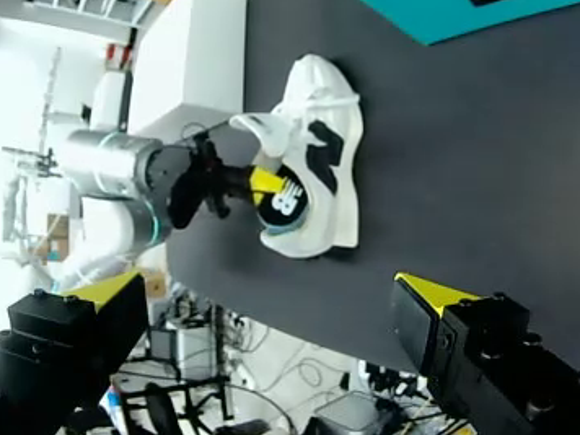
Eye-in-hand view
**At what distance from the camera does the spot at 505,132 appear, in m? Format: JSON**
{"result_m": 0.307}

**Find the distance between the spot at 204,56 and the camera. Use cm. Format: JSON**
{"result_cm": 60.7}

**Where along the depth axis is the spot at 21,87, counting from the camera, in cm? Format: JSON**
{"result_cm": 334.6}

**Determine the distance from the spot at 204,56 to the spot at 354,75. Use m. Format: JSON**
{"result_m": 0.321}

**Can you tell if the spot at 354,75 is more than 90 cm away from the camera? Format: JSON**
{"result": false}

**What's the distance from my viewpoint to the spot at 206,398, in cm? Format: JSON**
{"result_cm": 217.9}

